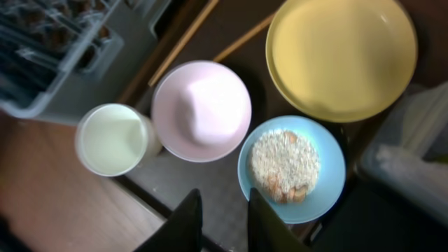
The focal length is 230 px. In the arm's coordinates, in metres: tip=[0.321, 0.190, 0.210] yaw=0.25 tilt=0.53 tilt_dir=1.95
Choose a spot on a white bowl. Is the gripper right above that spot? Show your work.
White bowl: pixel (201, 111)
Spot straight below the gripper: (234, 165)
Gap right in the picture ~ -0.046 m
Gap up in the picture ~ 0.076 m
Picture right, in the arm's axes = (cos(yaw), sin(yaw)) = (cos(0.25), sin(0.25)) = (0.969, 0.247)
Picture up, in the arm's axes = (-sin(yaw), cos(yaw)) = (-0.247, 0.969)
Move = gap right * picture right + gap up * picture up = -0.046 * (0.969, 0.247) + 0.076 * (-0.247, 0.969) = (-0.063, 0.062) m
Target = tip + move = (0.321, 0.190) + (-0.063, 0.062) = (0.258, 0.252) m
Length of the move = sqrt((-0.063)**2 + 0.062**2) = 0.088 m
Lined up (within 0.02 m)? 0.088 >= 0.02, so no
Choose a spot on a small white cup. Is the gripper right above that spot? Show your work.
Small white cup: pixel (112, 140)
Spot straight below the gripper: (234, 165)
Gap right in the picture ~ -0.143 m
Gap up in the picture ~ 0.033 m
Picture right, in the arm's axes = (cos(yaw), sin(yaw)) = (cos(0.25), sin(0.25)) = (0.969, 0.247)
Picture up, in the arm's axes = (-sin(yaw), cos(yaw)) = (-0.247, 0.969)
Move = gap right * picture right + gap up * picture up = -0.143 * (0.969, 0.247) + 0.033 * (-0.247, 0.969) = (-0.147, -0.003) m
Target = tip + move = (0.321, 0.190) + (-0.147, -0.003) = (0.174, 0.187) m
Length of the move = sqrt((-0.147)**2 + (-0.003)**2) = 0.147 m
Lined up (within 0.02 m)? 0.147 >= 0.02, so no
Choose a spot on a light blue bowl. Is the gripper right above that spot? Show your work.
Light blue bowl: pixel (292, 169)
Spot straight below the gripper: (234, 165)
Gap right in the picture ~ 0.074 m
Gap up in the picture ~ -0.002 m
Picture right, in the arm's axes = (cos(yaw), sin(yaw)) = (cos(0.25), sin(0.25)) = (0.969, 0.247)
Picture up, in the arm's axes = (-sin(yaw), cos(yaw)) = (-0.247, 0.969)
Move = gap right * picture right + gap up * picture up = 0.074 * (0.969, 0.247) + (-0.002) * (-0.247, 0.969) = (0.072, 0.016) m
Target = tip + move = (0.321, 0.190) + (0.072, 0.016) = (0.393, 0.206) m
Length of the move = sqrt(0.072**2 + 0.016**2) = 0.074 m
Lined up (within 0.02 m)? 0.074 >= 0.02, so no
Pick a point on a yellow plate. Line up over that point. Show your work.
Yellow plate: pixel (341, 56)
Spot straight below the gripper: (234, 165)
Gap right in the picture ~ 0.146 m
Gap up in the picture ~ 0.147 m
Picture right, in the arm's axes = (cos(yaw), sin(yaw)) = (cos(0.25), sin(0.25)) = (0.969, 0.247)
Picture up, in the arm's axes = (-sin(yaw), cos(yaw)) = (-0.247, 0.969)
Move = gap right * picture right + gap up * picture up = 0.146 * (0.969, 0.247) + 0.147 * (-0.247, 0.969) = (0.105, 0.179) m
Target = tip + move = (0.321, 0.190) + (0.105, 0.179) = (0.426, 0.369) m
Length of the move = sqrt(0.105**2 + 0.179**2) = 0.208 m
Lined up before moving (within 0.02 m)? 0.208 >= 0.02, so no
